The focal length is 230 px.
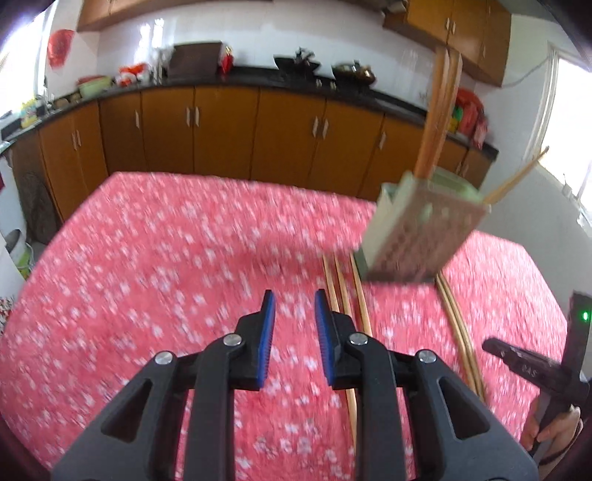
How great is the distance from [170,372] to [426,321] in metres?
0.28

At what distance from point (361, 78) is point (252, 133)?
0.83 metres

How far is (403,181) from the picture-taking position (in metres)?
0.20

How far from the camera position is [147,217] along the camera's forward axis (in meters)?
0.29

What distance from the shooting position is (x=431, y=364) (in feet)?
0.20

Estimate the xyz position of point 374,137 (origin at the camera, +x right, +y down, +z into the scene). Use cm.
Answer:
(51.1, -67.3, 130.3)

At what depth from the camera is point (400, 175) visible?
59.07 inches

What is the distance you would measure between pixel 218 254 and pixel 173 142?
53.43 inches

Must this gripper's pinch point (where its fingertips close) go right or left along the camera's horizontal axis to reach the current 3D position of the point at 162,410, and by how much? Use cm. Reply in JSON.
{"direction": "left", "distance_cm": 3.7}

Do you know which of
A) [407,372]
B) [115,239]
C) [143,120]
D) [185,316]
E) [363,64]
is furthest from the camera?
[363,64]

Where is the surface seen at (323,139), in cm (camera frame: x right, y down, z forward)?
(17.4, -63.6, 131.3)

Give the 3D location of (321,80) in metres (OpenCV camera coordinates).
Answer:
(0.180, -1.114, 1.279)

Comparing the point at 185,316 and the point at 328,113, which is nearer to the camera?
the point at 185,316

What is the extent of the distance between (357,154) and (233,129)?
0.80m

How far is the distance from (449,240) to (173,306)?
0.33 metres

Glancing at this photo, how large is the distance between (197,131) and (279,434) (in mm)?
1485

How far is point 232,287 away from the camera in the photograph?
237mm

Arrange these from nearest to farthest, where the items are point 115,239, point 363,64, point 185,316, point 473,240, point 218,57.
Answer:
point 185,316 → point 115,239 → point 473,240 → point 218,57 → point 363,64

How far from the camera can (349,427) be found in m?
0.14

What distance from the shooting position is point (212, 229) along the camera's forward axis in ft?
0.98

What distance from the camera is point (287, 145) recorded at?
132.7cm

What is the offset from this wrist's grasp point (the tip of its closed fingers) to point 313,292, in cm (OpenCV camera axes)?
(2.1, 2.3, 12.2)

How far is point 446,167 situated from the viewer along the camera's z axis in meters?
1.43

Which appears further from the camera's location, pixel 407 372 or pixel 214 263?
pixel 214 263

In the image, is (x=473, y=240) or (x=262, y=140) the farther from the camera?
(x=262, y=140)

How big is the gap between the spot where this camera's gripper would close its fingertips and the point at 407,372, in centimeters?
7.9

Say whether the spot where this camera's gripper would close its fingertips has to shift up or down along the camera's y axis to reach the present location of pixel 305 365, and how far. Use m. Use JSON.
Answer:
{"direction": "down", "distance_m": 0.079}
